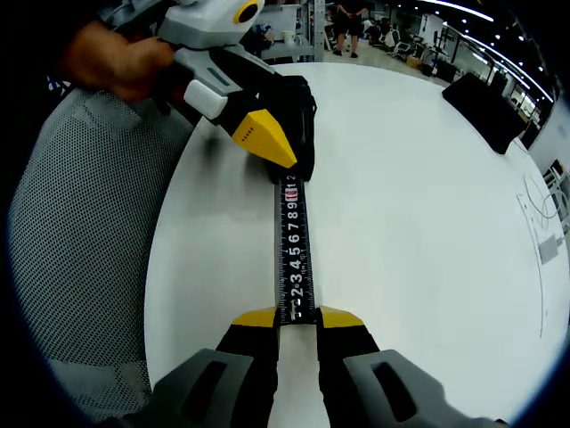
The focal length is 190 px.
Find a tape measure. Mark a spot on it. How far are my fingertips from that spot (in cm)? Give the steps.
Where the fingertips would meet: at (298, 305), depth ~ 12.5 cm
Tape measure: at (296, 290), depth ~ 11.9 cm
Ahead = object depth - fingertip depth = 11.9 - 12.5 = -0.6 cm
Right of the fingertips ~ -0.2 cm
Down from the fingertips ~ -1.5 cm
Total distance = sqrt(ahead**2 + right**2 + down**2) = sqrt((-0.6)**2 + (-0.2)**2 + (-1.5)**2) = 1.6 cm
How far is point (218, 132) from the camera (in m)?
0.229
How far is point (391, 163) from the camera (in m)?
0.187
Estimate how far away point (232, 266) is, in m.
0.144
